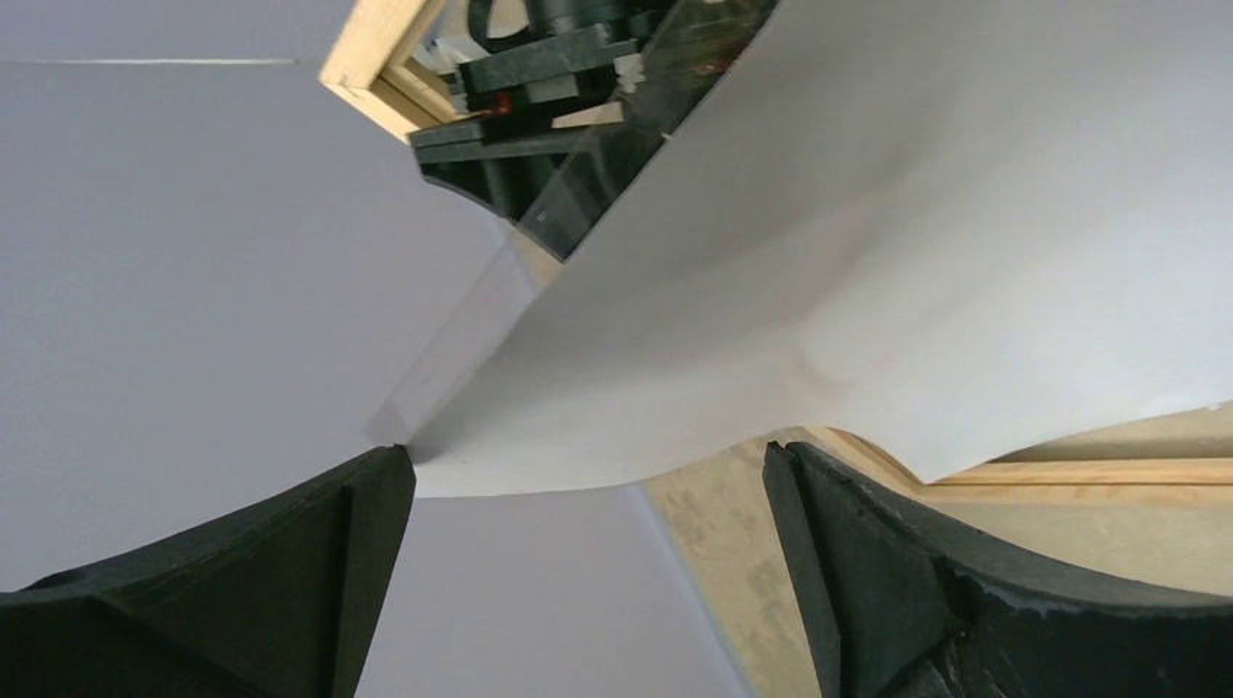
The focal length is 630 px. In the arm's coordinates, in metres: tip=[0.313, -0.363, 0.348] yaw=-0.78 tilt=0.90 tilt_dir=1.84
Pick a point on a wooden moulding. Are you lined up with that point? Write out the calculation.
Wooden moulding: pixel (374, 76)
Going straight down, the gripper lands at: (1036, 240)
Gap right in the image ≈ -0.137 m
Gap up in the image ≈ 0.081 m
Image right, in the arm's axes = (cos(yaw), sin(yaw)) = (cos(-0.78), sin(-0.78)) = (0.711, -0.703)
Image up, in the arm's axes = (-sin(yaw), cos(yaw)) = (0.703, 0.711)
Move = gap right × image right + gap up × image up = -0.137 × (0.711, -0.703) + 0.081 × (0.703, 0.711) = (-0.040, 0.154) m
New position = tip + move = (0.313, -0.363) + (-0.040, 0.154) = (0.273, -0.209) m
Distance to move = √((-0.040)² + 0.154²) = 0.159 m
Lined up (within 0.02 m)? 0.159 ≥ 0.02, so no
